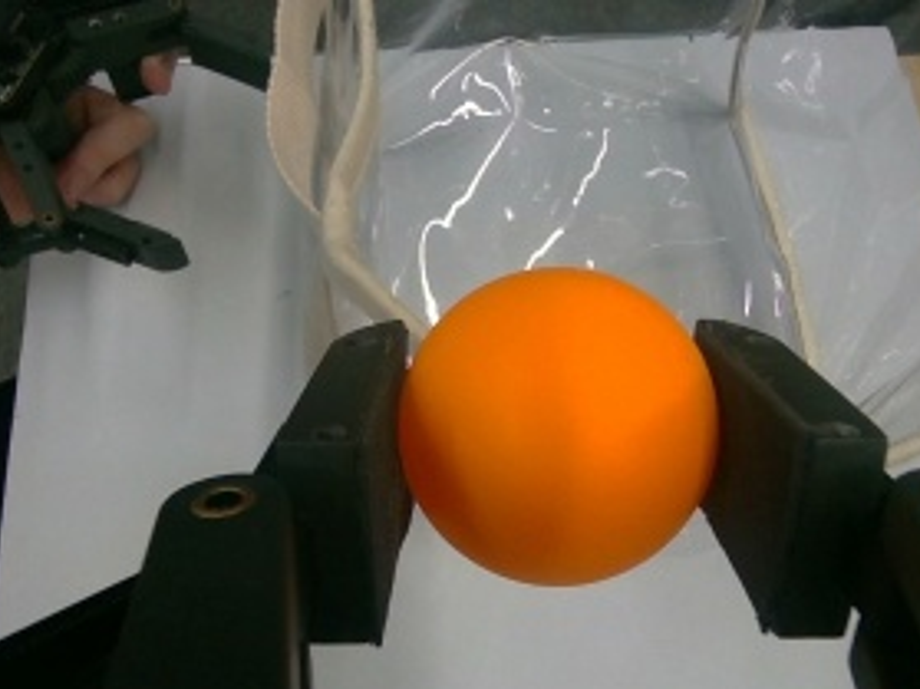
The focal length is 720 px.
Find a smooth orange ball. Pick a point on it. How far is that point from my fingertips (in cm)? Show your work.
Where the fingertips would meet: pixel (556, 437), depth ≈ 11.2 cm
Smooth orange ball: pixel (558, 423), depth ≈ 8.7 cm
Ahead = object depth - fingertip depth = 8.7 - 11.2 = -2.5 cm
Right of the fingertips ≈ -0.2 cm
Down from the fingertips ≈ -0.3 cm
Total distance = √(ahead² + right² + down²) = √((-2.5)² + (-0.2)² + (-0.3)²) = 2.5 cm
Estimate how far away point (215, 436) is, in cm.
34.5
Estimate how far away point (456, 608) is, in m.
0.322
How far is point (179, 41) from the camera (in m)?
0.315
